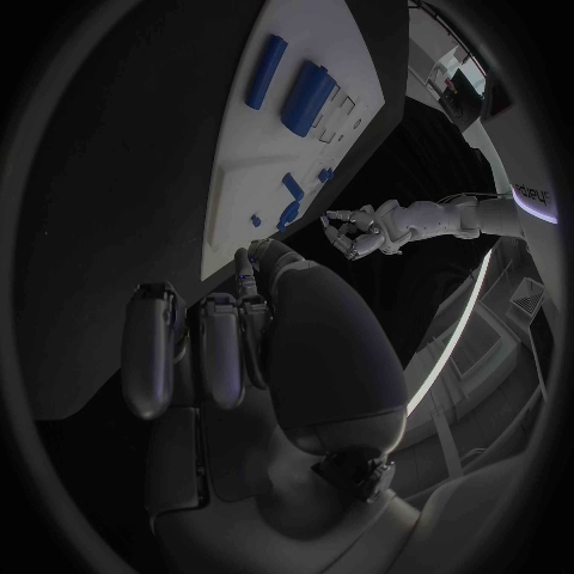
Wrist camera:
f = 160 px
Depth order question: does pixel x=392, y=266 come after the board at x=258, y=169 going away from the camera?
yes

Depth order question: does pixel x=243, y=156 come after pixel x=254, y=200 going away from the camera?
no

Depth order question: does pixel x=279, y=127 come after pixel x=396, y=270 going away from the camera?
no

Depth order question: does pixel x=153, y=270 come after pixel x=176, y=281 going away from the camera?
no

